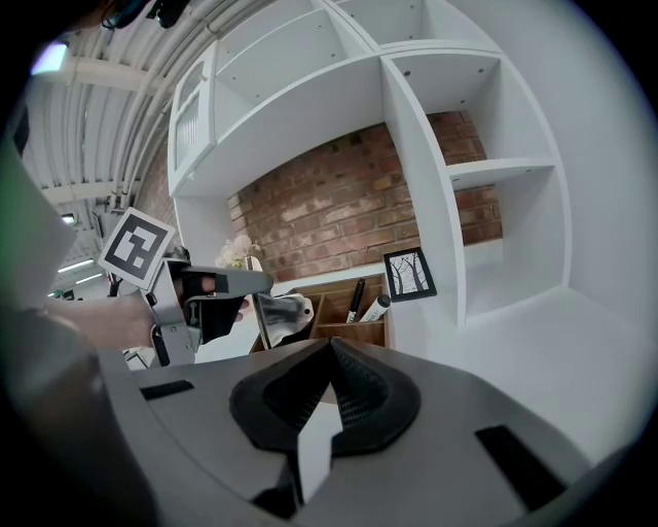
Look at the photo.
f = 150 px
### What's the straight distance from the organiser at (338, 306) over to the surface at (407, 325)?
Around 150 millimetres

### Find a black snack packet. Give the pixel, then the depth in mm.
I don't see the black snack packet anywhere in the frame.

